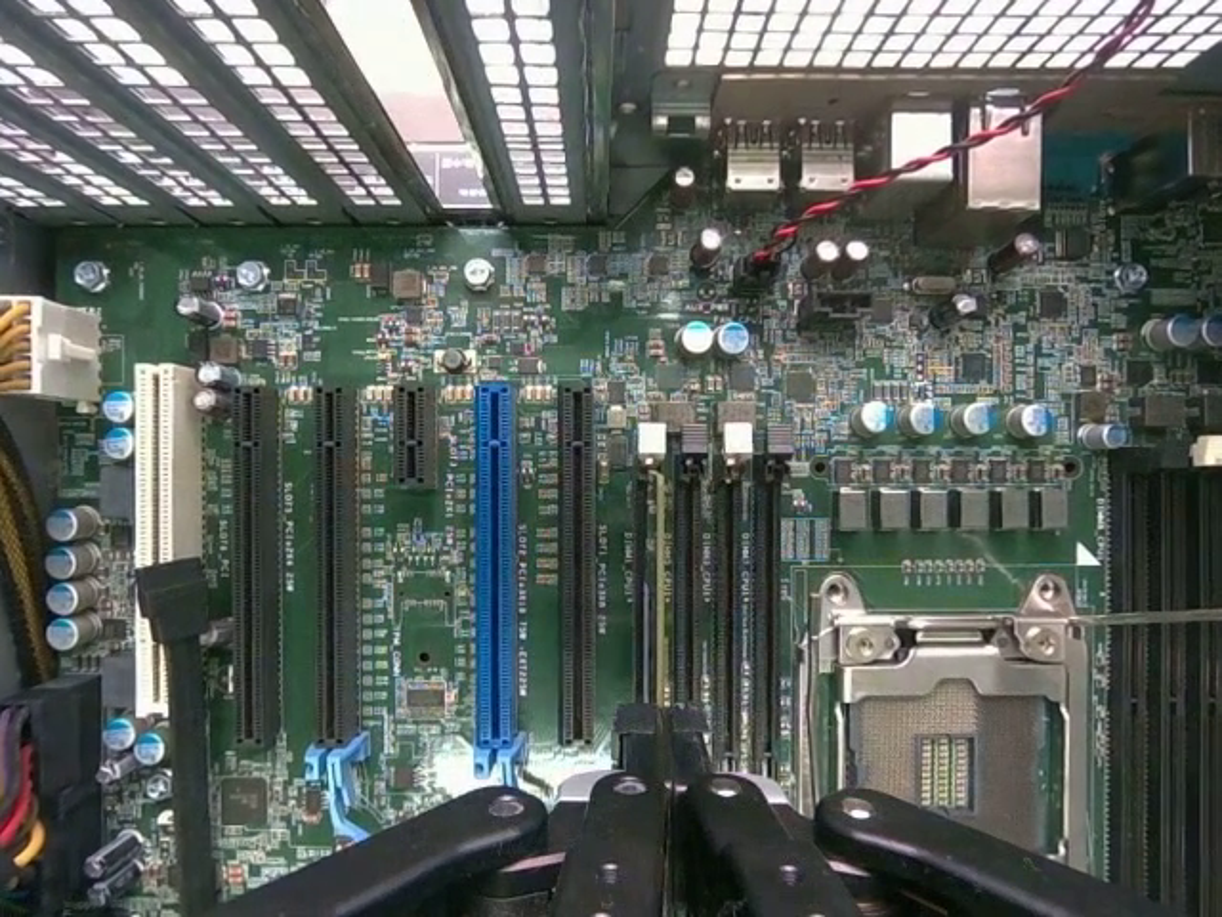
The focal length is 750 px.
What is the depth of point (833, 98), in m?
0.169
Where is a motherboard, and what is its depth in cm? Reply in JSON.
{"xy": [503, 486], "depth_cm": 19.0}
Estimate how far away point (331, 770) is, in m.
0.180
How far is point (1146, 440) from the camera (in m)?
0.197
